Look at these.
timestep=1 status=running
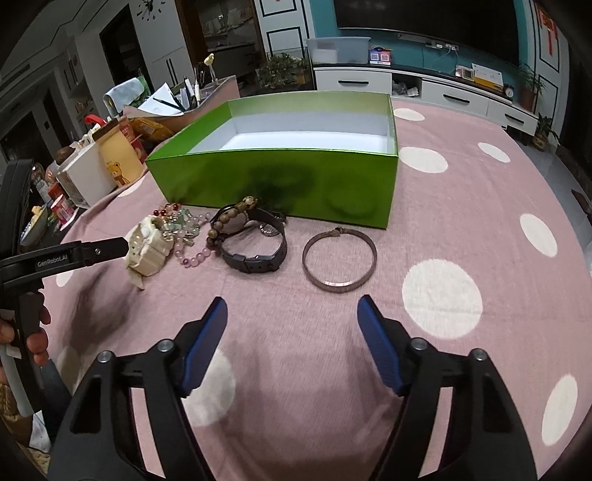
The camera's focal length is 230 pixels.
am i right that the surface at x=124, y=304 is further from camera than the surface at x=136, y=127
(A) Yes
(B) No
B

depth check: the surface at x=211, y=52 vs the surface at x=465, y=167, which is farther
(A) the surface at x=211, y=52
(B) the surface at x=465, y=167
A

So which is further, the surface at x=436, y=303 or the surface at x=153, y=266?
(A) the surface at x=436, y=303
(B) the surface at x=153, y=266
B

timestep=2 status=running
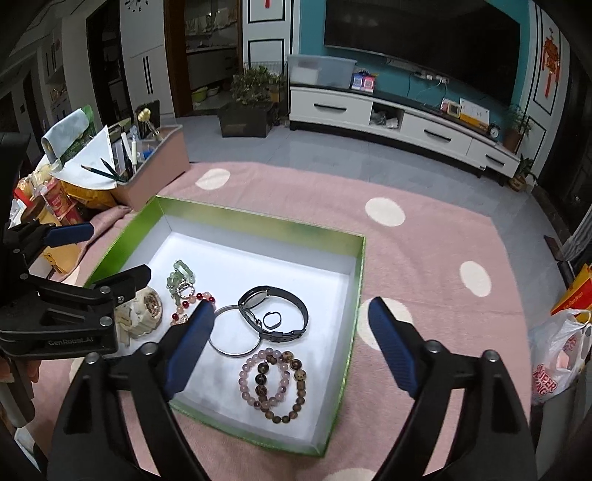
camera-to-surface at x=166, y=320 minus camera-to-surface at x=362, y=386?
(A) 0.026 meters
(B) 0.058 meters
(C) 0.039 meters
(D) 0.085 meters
C

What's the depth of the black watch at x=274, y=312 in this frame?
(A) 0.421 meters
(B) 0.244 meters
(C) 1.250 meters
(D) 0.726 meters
B

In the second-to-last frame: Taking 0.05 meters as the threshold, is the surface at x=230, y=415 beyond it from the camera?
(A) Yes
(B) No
A

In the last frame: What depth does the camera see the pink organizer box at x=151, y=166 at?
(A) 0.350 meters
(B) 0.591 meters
A

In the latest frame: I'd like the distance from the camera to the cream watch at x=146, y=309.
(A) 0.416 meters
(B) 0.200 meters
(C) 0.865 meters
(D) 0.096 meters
B

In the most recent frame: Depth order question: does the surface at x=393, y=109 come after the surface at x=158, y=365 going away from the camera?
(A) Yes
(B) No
A

